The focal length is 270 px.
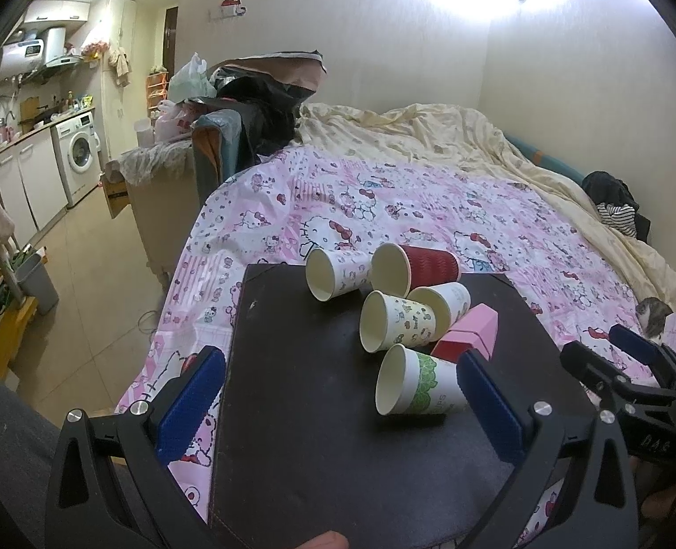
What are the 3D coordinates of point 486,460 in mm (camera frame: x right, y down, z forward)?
(154, 195, 204)

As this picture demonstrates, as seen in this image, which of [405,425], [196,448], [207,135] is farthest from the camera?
[207,135]

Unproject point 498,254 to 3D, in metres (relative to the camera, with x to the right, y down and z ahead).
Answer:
(0.355, -0.044, 0.528)

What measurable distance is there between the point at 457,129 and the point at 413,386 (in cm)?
164.6

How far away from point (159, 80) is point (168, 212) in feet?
10.446

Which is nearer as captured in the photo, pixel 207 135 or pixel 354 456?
pixel 354 456

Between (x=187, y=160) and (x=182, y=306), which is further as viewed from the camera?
(x=187, y=160)

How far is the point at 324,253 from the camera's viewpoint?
0.340 meters

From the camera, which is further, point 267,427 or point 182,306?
point 182,306

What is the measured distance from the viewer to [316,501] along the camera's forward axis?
0.166 m

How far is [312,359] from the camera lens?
0.294m

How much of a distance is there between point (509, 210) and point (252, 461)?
89.5 cm

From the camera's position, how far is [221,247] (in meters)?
0.428

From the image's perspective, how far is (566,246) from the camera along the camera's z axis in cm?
61.6

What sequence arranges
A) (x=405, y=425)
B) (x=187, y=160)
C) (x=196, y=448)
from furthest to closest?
(x=187, y=160)
(x=405, y=425)
(x=196, y=448)

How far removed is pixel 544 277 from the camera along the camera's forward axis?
468 mm

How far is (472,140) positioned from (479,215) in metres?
0.989

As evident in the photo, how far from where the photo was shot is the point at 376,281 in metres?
0.392

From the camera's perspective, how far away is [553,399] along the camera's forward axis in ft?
0.849

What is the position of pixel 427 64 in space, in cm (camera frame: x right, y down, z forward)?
(58.4, -138.2, 133.0)

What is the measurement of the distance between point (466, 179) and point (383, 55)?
1.094 metres

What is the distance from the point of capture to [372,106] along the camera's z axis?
1497 millimetres

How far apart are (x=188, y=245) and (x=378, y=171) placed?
0.652 metres
